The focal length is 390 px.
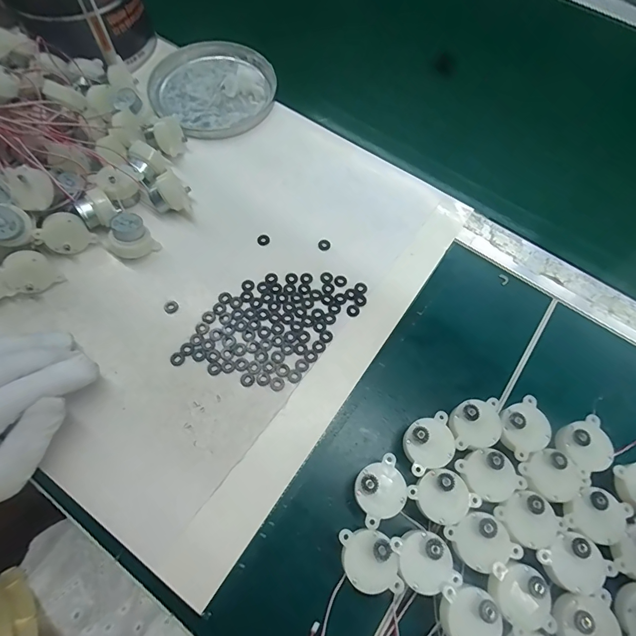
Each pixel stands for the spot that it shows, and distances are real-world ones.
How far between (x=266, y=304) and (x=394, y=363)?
0.113m

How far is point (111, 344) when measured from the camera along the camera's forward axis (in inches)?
11.76

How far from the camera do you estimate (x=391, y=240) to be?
35.1 centimetres

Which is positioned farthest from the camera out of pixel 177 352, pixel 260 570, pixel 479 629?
pixel 177 352

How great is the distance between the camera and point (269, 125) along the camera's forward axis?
396 millimetres

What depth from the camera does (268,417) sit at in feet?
0.934

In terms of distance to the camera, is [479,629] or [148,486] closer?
[479,629]

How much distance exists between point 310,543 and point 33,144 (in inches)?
14.72

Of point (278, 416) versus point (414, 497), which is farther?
point (278, 416)

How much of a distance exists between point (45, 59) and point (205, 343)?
0.323 meters

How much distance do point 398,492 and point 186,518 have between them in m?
0.139

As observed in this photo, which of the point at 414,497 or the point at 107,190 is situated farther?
the point at 107,190

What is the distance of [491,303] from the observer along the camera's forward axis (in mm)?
332

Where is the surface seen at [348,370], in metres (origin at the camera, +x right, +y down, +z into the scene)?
(0.024, 0.040, 0.301)

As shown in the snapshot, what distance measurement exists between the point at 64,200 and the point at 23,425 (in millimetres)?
181

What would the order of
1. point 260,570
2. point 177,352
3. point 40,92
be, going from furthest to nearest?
point 40,92
point 177,352
point 260,570

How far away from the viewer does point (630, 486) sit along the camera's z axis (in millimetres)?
251

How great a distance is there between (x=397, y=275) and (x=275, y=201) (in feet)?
0.427

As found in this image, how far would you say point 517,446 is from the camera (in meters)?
0.261

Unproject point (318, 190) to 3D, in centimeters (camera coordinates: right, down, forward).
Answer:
(0.0, -12.0, 36.9)

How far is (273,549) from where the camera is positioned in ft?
0.833

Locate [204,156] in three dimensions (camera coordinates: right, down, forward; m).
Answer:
(-0.112, -0.159, 0.384)

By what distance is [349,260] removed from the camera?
340 millimetres
